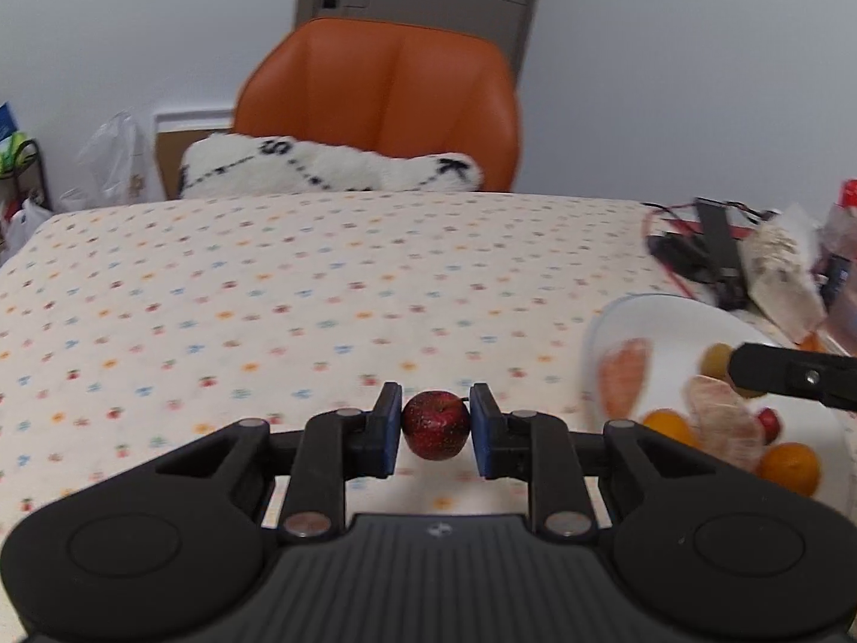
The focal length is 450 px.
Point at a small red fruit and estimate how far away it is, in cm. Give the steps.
Location: (434, 421)
Opposite edges: (435, 391), (435, 460)
Apparent span = 460 − 391 = 69 px
Actual span ≈ 2.2 cm
Depth = focal length × actual span ÷ apparent span = 450 × 2.2 ÷ 69 = 14.3 cm
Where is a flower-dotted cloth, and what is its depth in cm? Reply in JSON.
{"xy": [135, 330], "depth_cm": 22.7}
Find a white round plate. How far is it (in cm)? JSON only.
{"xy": [680, 327], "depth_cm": 28.3}
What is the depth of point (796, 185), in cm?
70.0
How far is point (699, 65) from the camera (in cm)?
88.2
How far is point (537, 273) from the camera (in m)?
0.360
